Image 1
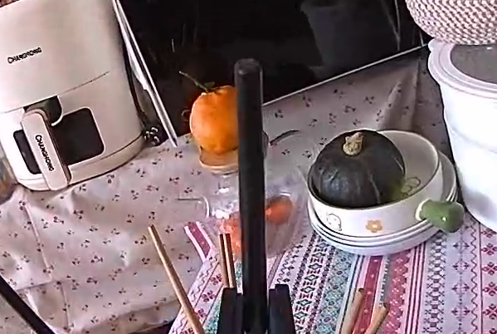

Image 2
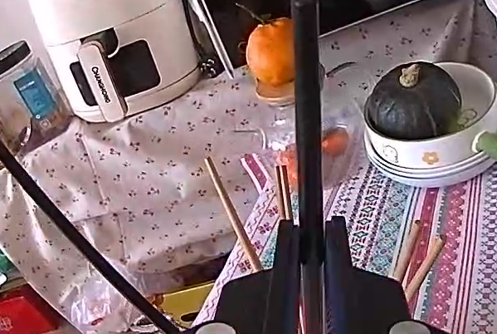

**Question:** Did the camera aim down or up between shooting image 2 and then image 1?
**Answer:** Up.

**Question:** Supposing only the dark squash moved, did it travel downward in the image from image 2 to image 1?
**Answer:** Yes.

